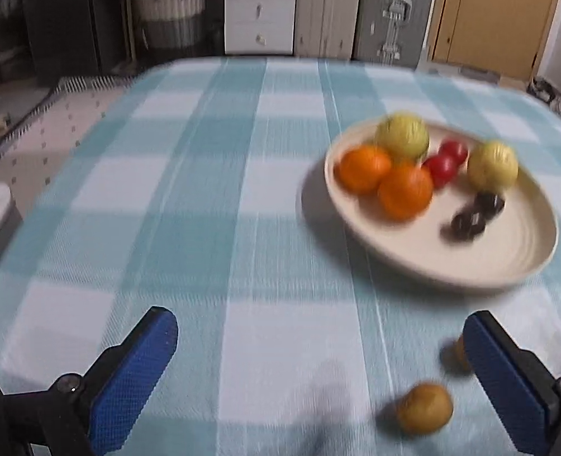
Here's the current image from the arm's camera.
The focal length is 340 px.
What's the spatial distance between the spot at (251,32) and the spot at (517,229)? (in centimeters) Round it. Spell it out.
One hundred sixty-eight centimetres
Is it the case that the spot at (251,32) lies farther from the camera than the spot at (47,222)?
Yes
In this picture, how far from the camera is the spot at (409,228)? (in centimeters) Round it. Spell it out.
Twenty-four centimetres
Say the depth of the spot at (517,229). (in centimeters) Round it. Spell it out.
Twenty-four centimetres
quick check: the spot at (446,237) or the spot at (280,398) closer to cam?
The spot at (280,398)
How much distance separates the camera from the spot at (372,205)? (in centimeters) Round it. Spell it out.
Twenty-six centimetres
